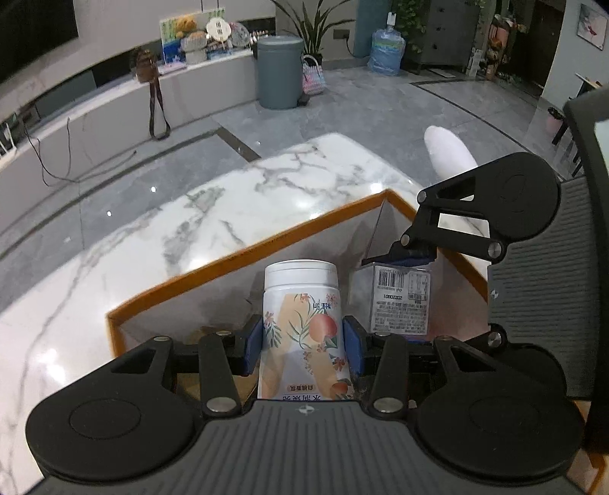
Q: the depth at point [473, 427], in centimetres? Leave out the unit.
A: 4.6
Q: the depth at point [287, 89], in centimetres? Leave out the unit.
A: 131.7
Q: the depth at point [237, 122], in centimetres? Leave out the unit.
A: 129.9
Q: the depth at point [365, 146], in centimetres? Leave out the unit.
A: 118.6
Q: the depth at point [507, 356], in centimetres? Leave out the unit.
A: 8.8
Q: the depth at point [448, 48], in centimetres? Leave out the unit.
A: 196.9
